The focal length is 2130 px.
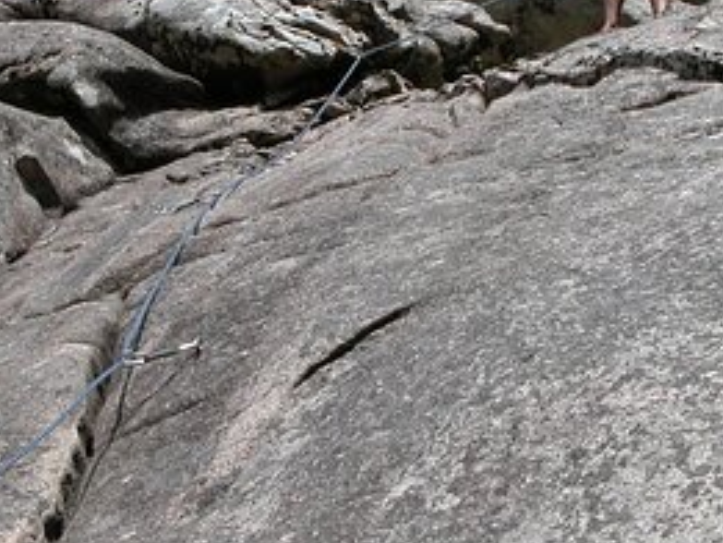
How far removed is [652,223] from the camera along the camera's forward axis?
10079 millimetres

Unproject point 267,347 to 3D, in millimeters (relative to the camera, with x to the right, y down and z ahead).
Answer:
(-450, 364, 10256)

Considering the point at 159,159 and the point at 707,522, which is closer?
the point at 707,522

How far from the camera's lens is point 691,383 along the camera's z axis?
841 centimetres

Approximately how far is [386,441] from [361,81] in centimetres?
761

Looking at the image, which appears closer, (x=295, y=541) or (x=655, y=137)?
(x=295, y=541)

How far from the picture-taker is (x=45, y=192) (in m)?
14.8

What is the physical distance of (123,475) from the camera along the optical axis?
9.72 meters

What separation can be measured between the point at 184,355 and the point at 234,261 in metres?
1.11

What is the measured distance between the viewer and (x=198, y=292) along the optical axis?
11314mm

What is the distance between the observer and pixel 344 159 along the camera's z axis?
13.0m

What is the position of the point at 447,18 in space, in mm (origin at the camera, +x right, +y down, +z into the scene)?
(692, -2043, 17101)

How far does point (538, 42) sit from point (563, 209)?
23.3 ft

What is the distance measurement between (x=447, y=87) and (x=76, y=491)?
585cm

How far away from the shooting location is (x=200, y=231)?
1243 cm

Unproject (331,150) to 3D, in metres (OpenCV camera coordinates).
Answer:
(-0.19, -0.77, 13.59)

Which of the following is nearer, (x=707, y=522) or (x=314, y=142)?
(x=707, y=522)

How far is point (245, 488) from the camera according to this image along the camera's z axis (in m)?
9.01

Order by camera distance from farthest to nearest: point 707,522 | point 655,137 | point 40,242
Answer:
point 40,242, point 655,137, point 707,522

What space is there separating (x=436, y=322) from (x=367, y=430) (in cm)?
89

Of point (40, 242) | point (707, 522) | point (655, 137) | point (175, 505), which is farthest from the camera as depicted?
point (40, 242)

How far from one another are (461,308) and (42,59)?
6.89 metres

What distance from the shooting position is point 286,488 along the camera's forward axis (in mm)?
8820
